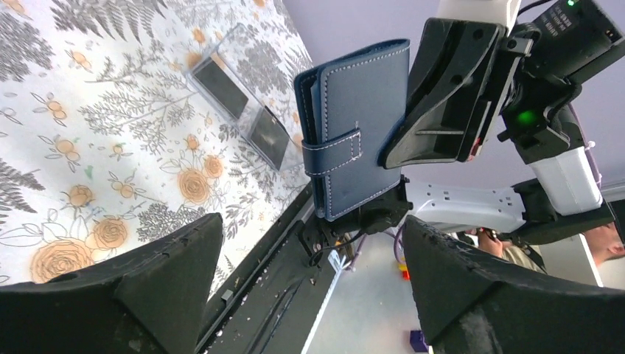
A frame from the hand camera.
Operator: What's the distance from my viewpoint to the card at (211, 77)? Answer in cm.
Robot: 43.7 cm
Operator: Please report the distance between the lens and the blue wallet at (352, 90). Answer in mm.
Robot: 172 mm
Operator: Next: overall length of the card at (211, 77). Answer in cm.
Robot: 8.1 cm
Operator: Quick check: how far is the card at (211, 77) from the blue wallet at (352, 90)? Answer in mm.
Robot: 325 mm
